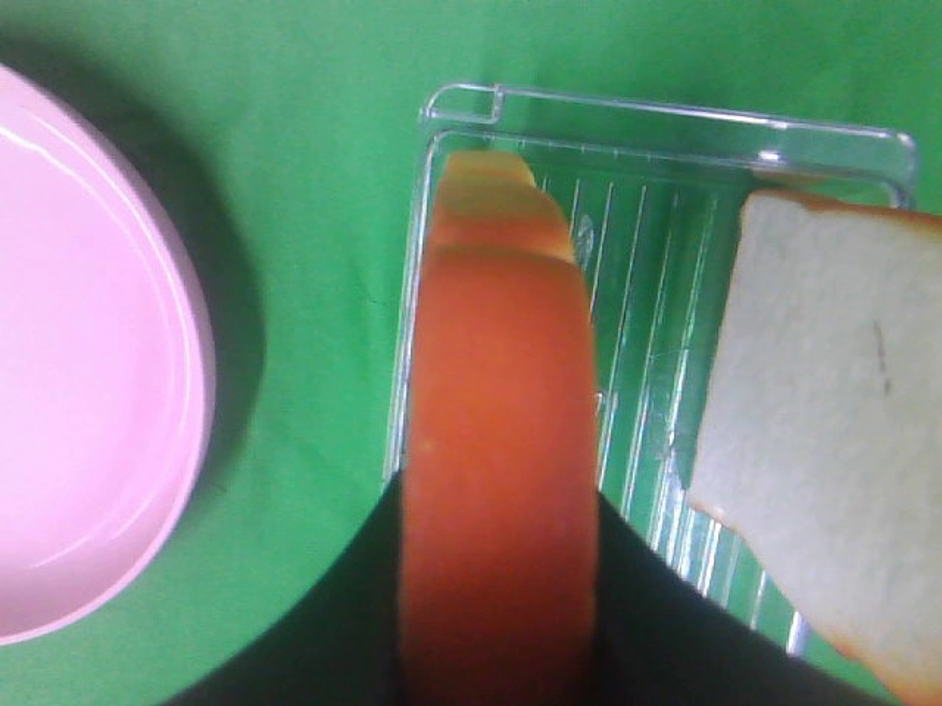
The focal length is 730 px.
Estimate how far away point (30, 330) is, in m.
0.262
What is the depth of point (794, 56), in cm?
24.3
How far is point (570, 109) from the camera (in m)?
0.248
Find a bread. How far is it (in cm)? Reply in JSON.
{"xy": [819, 464], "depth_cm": 19.3}
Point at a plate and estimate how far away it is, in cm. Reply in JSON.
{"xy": [106, 341], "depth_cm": 26.0}
